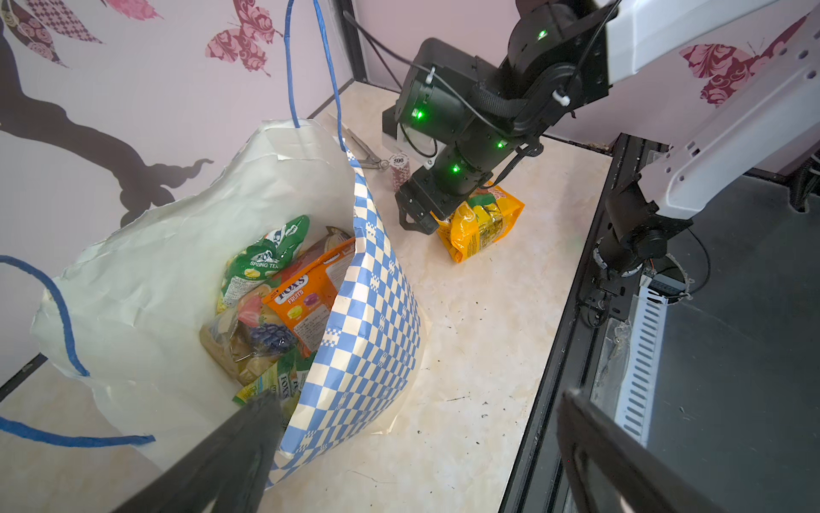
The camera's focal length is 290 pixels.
[INFO] jaw tip to the green packet near <269, 255> distance: 33.5 centimeters
[INFO] the yellow snack packet near <482, 219> distance (gripper tips): 39.4 centimeters
